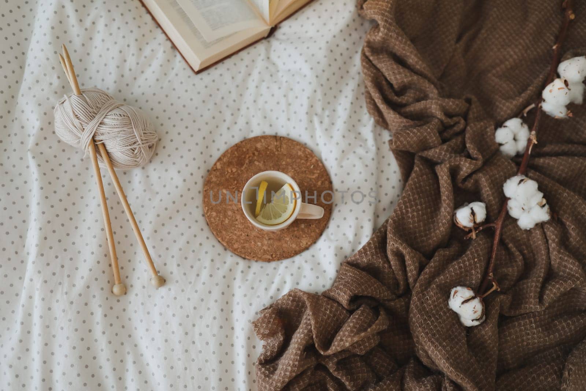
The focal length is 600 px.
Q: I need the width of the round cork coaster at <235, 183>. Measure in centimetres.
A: 18.1 cm
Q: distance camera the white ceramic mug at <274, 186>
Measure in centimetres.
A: 82.7 cm
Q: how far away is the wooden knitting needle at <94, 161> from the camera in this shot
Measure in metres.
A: 0.794 m
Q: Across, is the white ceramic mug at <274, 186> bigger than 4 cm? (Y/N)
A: Y
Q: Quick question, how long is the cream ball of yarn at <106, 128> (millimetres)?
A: 144 mm
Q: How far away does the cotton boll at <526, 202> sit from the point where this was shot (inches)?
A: 31.1 in
